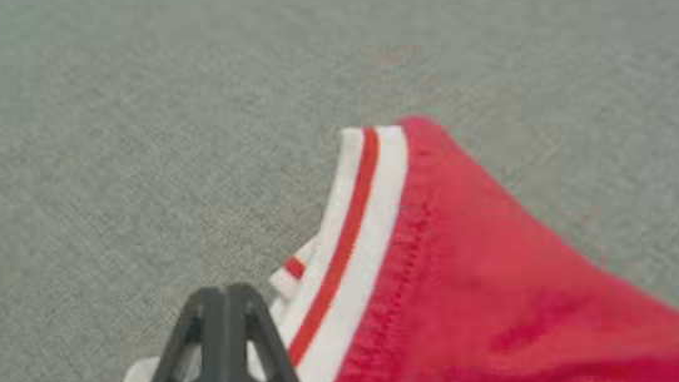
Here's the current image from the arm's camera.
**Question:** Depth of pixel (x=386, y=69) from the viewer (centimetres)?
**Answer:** 23.4 centimetres

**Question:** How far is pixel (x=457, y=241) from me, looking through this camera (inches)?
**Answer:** 5.2 inches

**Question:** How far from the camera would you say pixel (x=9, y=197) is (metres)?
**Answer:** 0.195 metres

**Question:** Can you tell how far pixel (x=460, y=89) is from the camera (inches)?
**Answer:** 8.9 inches

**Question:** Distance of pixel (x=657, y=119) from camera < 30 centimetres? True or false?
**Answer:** True

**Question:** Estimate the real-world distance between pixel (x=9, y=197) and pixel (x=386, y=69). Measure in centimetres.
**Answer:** 14.1 centimetres

